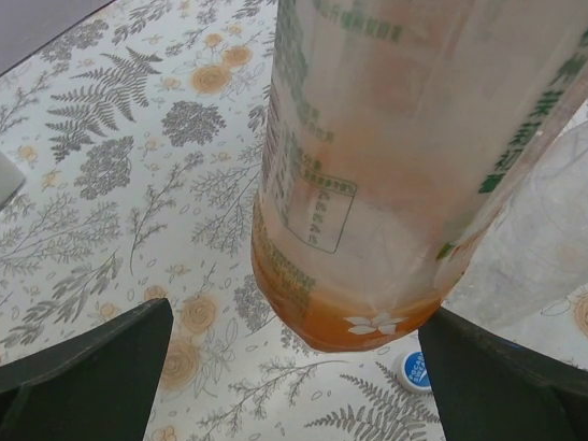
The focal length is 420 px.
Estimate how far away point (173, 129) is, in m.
0.407
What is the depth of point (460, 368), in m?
0.114
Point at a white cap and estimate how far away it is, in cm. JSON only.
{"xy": [411, 372], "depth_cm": 29.3}
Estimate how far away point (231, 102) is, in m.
0.418
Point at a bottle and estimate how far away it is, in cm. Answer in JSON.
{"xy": [574, 222], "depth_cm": 18.4}
